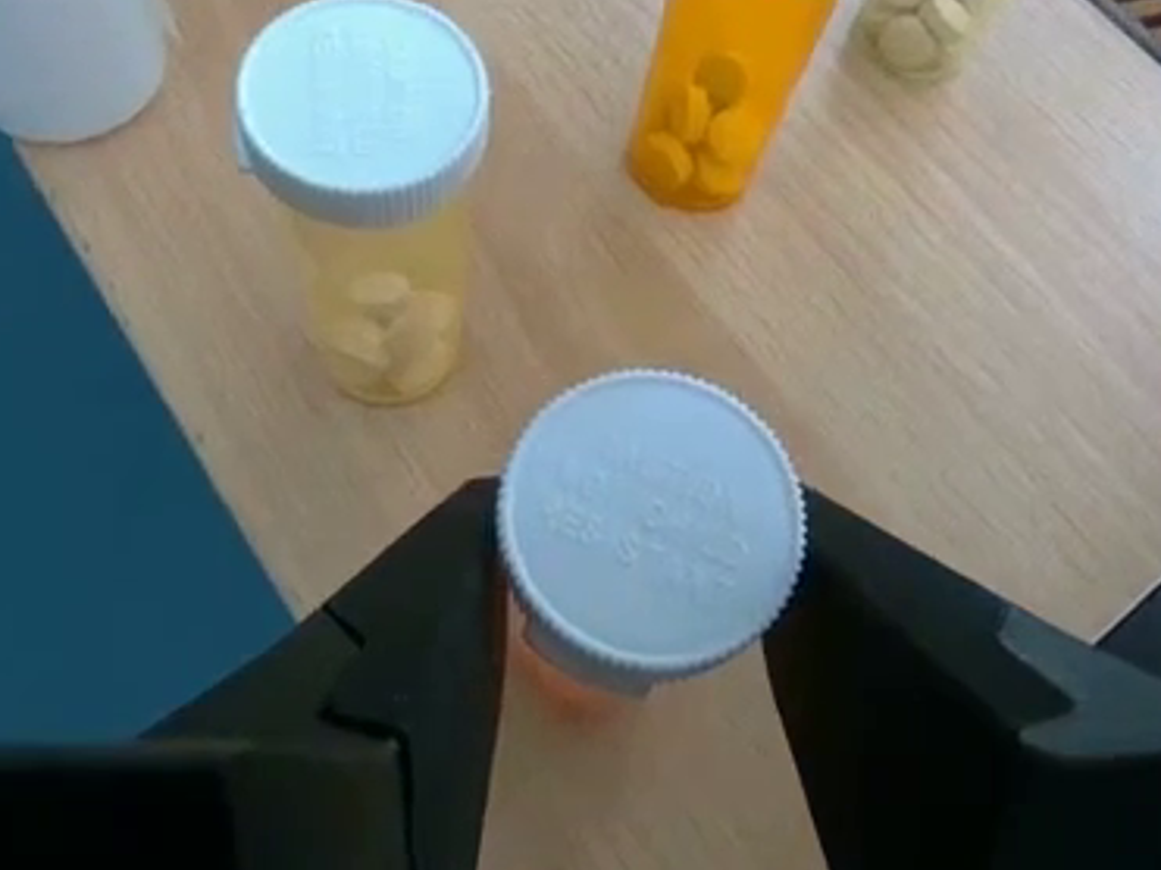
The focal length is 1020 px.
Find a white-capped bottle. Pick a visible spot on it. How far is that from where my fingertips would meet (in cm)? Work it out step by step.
Where the fingertips would meet: at (655, 531), depth ≈ 10.9 cm
White-capped bottle: at (649, 539), depth ≈ 8.3 cm
Forward = object depth - fingertip depth = 8.3 - 10.9 = -2.6 cm
Right of the fingertips ≈ -0.3 cm
Down from the fingertips ≈ -0.4 cm
Straight-line distance = sqrt(forward^2 + right^2 + down^2) = sqrt((-2.6)^2 + (-0.3)^2 + (-0.4)^2) = 2.6 cm
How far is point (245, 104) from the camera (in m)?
0.103
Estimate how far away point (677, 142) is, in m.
0.164
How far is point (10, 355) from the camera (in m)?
0.305
